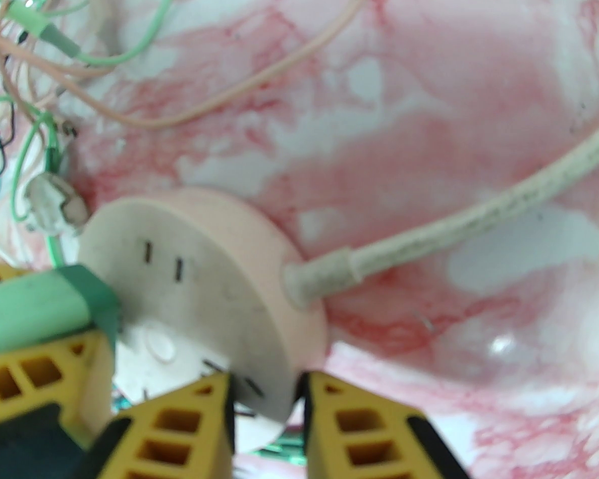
[INFO] the point at [468, 85] z-depth (centimeters): 7.5
[INFO] the point at [301, 125] or the point at [151, 447] in front: point at [151, 447]
[INFO] the point at [315, 114] range from camera (centimeters): 9.4
[INFO] the point at [234, 199] vs the point at [442, 0] nearer: point at [442, 0]
[INFO] the point at [229, 217] depth from viewpoint (centimeters): 9.3
